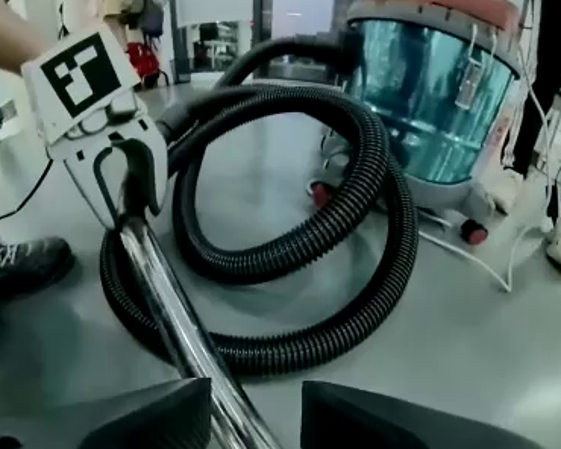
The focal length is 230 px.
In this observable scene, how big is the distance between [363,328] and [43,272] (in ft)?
1.453

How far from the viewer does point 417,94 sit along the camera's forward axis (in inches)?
12.59

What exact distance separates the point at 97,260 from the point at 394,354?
17.16 inches

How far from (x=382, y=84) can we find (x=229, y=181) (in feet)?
1.115

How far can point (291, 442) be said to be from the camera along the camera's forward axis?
0.149 meters

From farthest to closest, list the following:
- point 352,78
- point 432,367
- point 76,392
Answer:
point 352,78 > point 432,367 > point 76,392

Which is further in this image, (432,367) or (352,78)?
(352,78)

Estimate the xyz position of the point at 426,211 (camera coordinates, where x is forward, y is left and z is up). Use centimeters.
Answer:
(46.1, -31.2, 3.7)

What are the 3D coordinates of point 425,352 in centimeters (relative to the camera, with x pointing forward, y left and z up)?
(23.1, -18.2, -14.7)

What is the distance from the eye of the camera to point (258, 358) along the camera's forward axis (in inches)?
7.49

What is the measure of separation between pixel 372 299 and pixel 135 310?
259 millimetres

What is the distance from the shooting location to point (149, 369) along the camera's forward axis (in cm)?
18.3

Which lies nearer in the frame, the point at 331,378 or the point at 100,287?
the point at 331,378

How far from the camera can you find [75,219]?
36.2cm

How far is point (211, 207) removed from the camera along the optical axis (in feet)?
1.362

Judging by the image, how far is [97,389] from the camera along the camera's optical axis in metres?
0.153

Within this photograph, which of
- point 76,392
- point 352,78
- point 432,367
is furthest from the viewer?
point 352,78

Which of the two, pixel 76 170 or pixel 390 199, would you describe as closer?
pixel 76 170

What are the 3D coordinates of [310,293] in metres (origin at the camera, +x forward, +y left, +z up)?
(0.285, -0.039, -0.087)

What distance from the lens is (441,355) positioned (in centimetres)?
22.8

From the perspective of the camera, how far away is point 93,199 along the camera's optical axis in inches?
8.13

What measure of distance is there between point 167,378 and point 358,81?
50.7 cm

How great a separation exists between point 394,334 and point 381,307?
0.227ft
